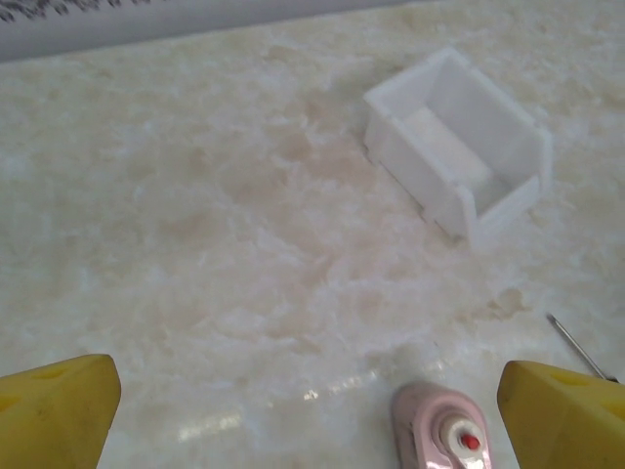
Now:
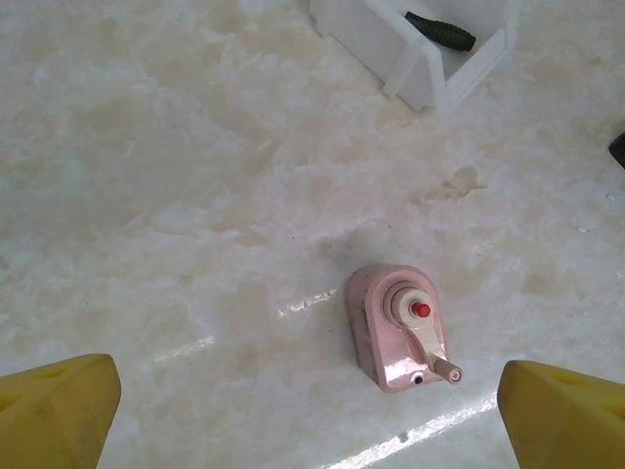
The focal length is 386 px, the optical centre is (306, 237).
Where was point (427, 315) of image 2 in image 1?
[476, 447]
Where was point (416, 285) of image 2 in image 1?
[464, 413]
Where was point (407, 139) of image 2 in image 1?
[453, 259]
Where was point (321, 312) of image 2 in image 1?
[368, 426]
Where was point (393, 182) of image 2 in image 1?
[439, 300]
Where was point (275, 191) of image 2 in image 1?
[329, 303]
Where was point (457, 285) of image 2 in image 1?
hidden
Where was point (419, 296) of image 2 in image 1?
[468, 427]
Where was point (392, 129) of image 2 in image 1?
[438, 250]
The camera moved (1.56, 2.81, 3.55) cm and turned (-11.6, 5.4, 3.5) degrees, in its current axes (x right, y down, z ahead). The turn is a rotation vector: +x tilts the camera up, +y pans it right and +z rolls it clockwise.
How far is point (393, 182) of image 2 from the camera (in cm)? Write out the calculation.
In image 1: (439, 300)
Lens distortion: small
Without the rotation = (439, 300) rotated by (11.6, -5.4, -3.5) degrees = (399, 214)
Shift in y = 214 - 182 = 32 px
Pixels from centre = 214 - 237 = -23 px
Depth = (focal length * move down - pixels from centre * move ahead) / shift = (386 * 2.81 - (-23) * 3.55) / 32 = (1084.66 - (-81.65)) / 32 = 1166.31 / 32 = 36.4 cm
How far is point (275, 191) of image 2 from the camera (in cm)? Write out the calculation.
In image 1: (329, 303)
Lens distortion: small
Without the rotation = (329, 303) rotated by (11.6, -5.4, -3.5) degrees = (294, 224)
Shift in y = 224 - 191 = 33 px
Pixels from centre = 224 - 237 = -13 px
Depth = (focal length * move down - pixels from centre * move ahead) / shift = (386 * 2.81 - (-13) * 3.55) / 33 = (1084.66 - (-46.15)) / 33 = 1130.81 / 33 = 34.3 cm
